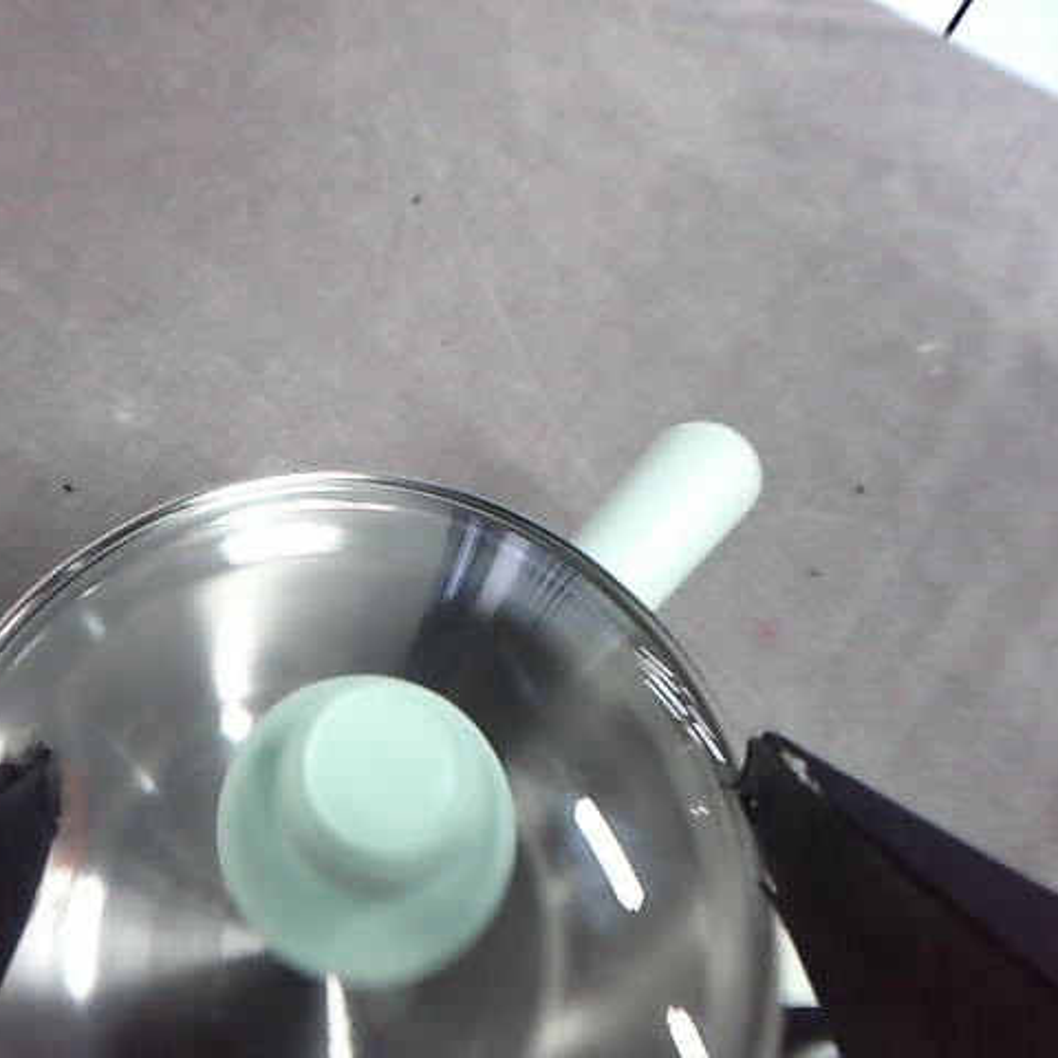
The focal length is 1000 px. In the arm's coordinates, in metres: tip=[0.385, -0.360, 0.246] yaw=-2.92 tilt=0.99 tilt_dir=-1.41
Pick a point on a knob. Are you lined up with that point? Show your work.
Knob: pixel (369, 823)
Where the gripper would land if lowered straight down: (395, 850)
Error right in the image ≈ -0.004 m
Error up in the image ≈ 0.003 m
Image right, in the arm's axes = (cos(yaw), sin(yaw)) = (cos(-2.92), sin(-2.92)) = (-0.976, -0.220)
Image up, in the arm's axes = (-sin(yaw), cos(yaw)) = (0.220, -0.976)
Move = error right * image right + error up * image up = -0.004 * (-0.976, -0.220) + 0.003 * (0.220, -0.976) = (0.005, -0.002) m
Target = tip + move = (0.385, -0.360) + (0.005, -0.002) = (0.390, -0.362) m
Length of the move = sqrt(0.005^2 + (-0.002)^2) = 0.005 m
Lined up (within 0.02 m)? 0.005 < 0.02, so yes
